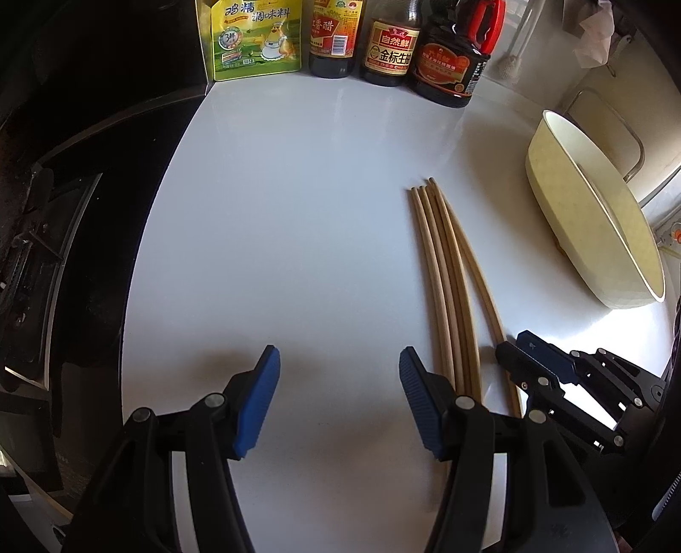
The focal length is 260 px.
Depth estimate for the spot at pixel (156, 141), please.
20.2 cm
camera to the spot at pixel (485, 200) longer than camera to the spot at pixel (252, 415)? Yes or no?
Yes
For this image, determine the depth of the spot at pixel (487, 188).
22.1 cm
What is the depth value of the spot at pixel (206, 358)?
13.5 cm
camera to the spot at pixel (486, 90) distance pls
32.1 cm
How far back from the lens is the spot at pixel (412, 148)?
22.6 cm
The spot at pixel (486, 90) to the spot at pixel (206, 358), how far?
56.2 cm
